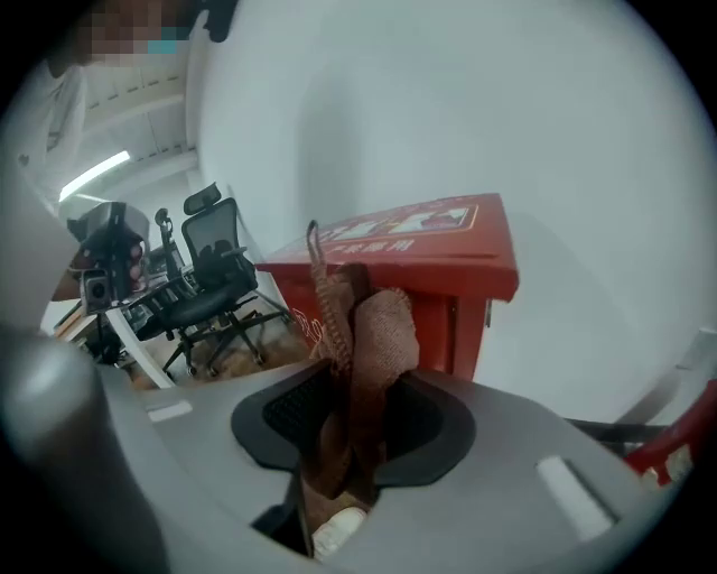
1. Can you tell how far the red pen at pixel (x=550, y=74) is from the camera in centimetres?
no red pen in this image
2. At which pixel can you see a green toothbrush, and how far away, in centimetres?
not in frame
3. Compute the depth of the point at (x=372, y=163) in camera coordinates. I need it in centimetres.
26.1
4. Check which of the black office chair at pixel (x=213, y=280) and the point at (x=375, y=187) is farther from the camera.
black office chair at pixel (x=213, y=280)
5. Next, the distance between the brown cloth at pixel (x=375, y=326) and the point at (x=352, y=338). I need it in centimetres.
1.5
